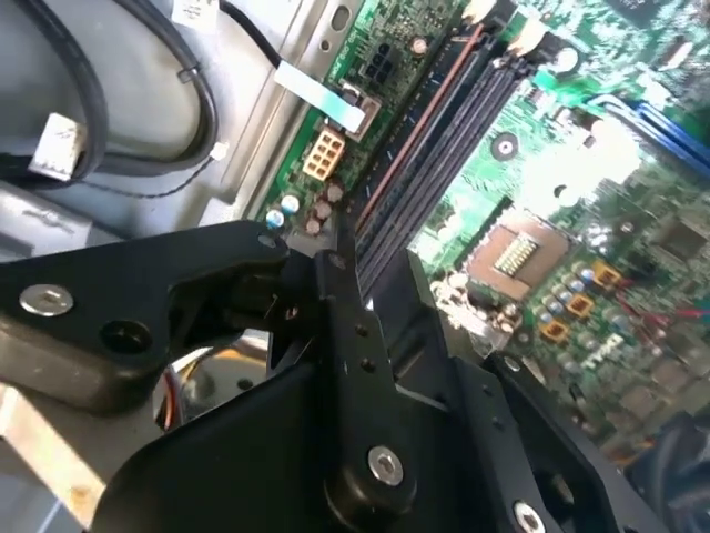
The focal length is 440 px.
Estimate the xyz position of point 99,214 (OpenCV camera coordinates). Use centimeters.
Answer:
(-12.4, -2.5, 21.2)

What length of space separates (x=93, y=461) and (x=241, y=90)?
167 millimetres

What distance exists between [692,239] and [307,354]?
0.21m

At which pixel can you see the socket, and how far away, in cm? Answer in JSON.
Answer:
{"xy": [517, 250], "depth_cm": 21.2}

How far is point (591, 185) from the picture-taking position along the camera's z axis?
0.20 metres

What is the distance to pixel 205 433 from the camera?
0.06m

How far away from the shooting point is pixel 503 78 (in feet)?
0.56

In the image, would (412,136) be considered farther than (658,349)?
No

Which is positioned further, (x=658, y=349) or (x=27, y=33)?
(x=658, y=349)

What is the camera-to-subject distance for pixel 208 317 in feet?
0.31

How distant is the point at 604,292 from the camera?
224mm

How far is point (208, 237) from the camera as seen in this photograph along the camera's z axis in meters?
0.10

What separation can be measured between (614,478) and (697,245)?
179mm

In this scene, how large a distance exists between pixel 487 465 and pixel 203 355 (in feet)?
0.63

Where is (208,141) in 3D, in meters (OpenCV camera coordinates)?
(-0.064, -0.055, 0.193)

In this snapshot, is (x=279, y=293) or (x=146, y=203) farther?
(x=146, y=203)

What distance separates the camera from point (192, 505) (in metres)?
0.05

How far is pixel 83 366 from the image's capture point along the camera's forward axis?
2.36 inches
